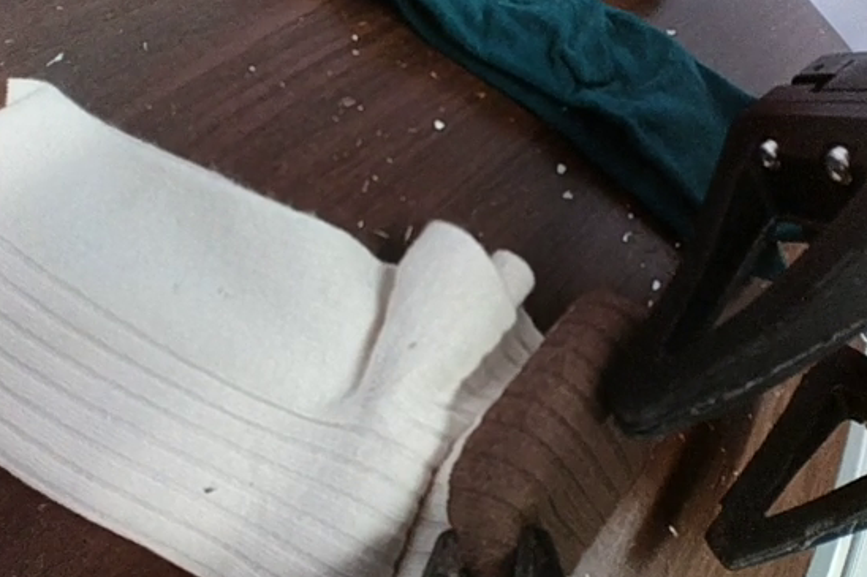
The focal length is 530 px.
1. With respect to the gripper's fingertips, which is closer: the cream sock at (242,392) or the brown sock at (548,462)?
the brown sock
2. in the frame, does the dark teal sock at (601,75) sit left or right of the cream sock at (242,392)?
right
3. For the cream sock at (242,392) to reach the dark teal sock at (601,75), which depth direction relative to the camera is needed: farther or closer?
farther
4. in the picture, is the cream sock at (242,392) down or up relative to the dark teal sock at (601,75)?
down
